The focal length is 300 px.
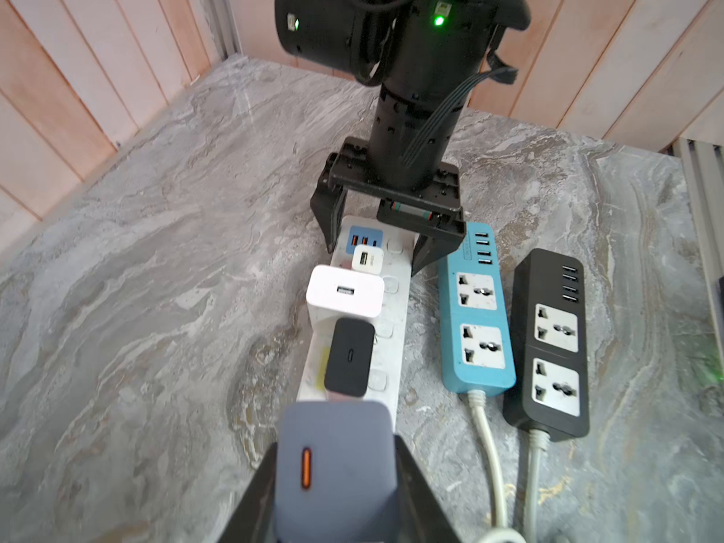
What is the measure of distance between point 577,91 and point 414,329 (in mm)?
424

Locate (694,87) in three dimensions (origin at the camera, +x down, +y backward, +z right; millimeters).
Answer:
(-217, -427, 414)

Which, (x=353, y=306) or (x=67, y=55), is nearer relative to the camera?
(x=353, y=306)

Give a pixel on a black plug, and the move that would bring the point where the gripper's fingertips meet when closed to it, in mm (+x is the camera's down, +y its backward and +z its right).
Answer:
[349,357], offset (1, -107, -1)

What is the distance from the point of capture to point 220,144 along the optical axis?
41.8 cm

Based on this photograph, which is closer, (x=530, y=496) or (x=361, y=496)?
(x=361, y=496)

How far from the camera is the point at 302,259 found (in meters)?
0.332

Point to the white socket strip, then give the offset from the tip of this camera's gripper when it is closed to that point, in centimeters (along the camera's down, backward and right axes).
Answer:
(389,329), offset (-0.4, -17.6, 3.1)

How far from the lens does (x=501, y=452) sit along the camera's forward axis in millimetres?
254

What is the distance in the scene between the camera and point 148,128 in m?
0.427

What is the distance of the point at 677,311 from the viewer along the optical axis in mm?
331

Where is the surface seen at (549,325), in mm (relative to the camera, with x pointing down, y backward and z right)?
(44, -279, 160)

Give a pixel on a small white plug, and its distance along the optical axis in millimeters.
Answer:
[366,258], 261 millimeters

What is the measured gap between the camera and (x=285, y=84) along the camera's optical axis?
49.6cm

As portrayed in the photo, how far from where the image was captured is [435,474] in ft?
0.795

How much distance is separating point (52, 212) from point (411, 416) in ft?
1.639

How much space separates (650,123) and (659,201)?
135 mm

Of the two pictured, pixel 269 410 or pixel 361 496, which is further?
pixel 269 410

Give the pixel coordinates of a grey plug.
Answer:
(331, 431)

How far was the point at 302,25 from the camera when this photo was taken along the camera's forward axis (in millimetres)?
187

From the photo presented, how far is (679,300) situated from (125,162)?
0.667 meters
